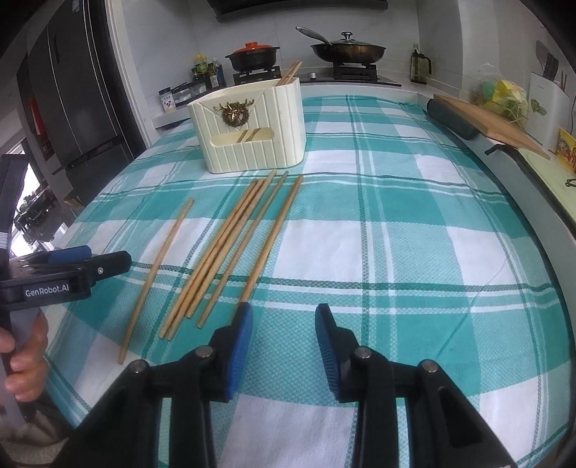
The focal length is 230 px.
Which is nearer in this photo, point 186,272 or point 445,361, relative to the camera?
point 445,361

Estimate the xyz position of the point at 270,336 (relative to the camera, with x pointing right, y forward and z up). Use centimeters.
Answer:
(-1.2, 15.3, -7.4)

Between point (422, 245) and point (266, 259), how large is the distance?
0.151 metres

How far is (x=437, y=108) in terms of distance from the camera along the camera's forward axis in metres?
0.428

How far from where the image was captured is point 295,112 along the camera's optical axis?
28.0 centimetres

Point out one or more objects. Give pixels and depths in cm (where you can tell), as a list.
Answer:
- holder (249, 129): 28.8 cm
- lone chopstick (154, 270): 20.5 cm
- dark fridge (72, 103)
- cutting board (489, 122)

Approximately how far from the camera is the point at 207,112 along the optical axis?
271 mm

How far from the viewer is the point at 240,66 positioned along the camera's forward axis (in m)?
0.793

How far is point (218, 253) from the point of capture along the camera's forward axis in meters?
0.217

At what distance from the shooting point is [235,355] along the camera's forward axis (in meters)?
0.075

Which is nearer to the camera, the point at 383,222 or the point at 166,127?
the point at 383,222

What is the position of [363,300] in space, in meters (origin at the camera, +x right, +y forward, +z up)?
(0.059, 0.164, -0.051)

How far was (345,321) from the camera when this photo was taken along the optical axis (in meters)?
0.154

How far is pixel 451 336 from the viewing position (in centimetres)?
12.6

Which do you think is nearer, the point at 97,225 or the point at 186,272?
the point at 186,272

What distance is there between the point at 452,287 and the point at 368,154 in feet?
0.816

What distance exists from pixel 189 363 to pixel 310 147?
37.0cm

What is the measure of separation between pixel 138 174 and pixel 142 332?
1.350 feet
